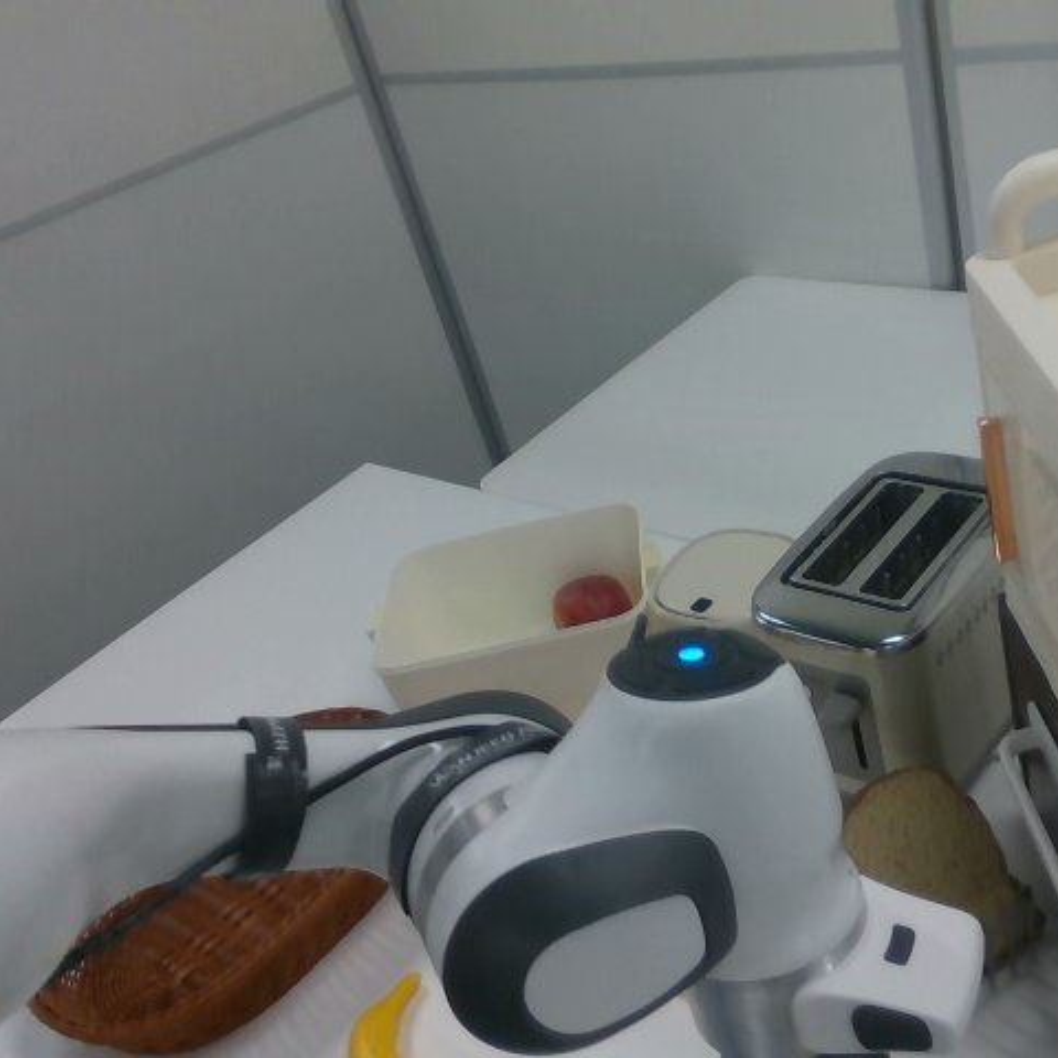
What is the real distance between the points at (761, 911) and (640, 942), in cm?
6.1
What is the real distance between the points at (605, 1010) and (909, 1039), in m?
0.133
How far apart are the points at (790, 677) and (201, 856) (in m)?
0.247
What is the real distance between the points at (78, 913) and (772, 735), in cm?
25.1
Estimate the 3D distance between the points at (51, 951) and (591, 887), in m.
0.180
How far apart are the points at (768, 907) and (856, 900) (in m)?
0.050
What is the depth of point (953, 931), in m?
0.570
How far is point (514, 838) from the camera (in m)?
0.497
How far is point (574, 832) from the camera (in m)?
0.495
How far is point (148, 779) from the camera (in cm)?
50.6
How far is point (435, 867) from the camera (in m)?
0.516
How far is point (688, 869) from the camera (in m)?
0.498
